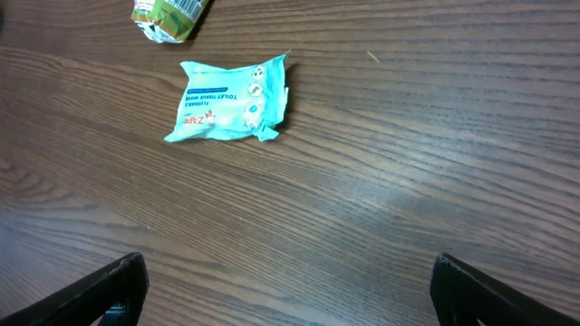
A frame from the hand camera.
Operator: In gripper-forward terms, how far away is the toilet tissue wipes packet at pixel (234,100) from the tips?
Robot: Approx. 17.9 cm
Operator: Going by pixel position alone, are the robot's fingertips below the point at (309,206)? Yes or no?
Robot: Yes
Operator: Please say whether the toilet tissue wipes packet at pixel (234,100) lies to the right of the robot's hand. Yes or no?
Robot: No
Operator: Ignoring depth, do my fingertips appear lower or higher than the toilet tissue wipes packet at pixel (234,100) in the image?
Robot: Lower
